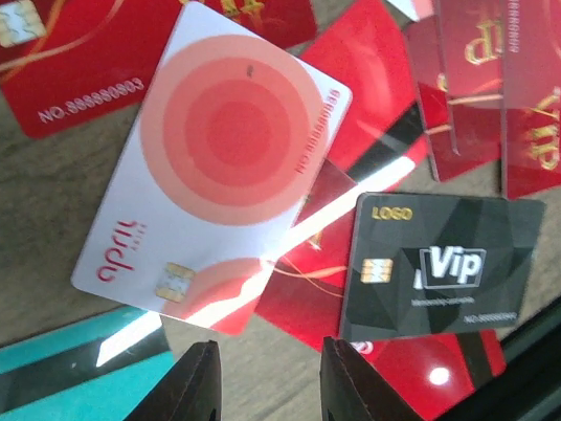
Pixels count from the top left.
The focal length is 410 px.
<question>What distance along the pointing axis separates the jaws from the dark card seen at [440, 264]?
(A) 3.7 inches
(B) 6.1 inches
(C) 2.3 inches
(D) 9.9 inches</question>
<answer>C</answer>
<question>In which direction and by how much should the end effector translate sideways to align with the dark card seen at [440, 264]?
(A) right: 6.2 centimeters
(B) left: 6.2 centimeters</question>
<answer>A</answer>
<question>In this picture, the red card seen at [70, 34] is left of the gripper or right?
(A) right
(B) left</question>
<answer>B</answer>
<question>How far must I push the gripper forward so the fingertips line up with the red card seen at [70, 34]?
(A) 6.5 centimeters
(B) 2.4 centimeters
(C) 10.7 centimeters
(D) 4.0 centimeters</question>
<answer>D</answer>
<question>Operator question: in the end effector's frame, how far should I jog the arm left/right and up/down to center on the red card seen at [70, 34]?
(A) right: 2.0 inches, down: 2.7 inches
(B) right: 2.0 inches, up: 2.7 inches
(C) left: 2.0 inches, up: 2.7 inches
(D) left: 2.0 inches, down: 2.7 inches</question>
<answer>C</answer>
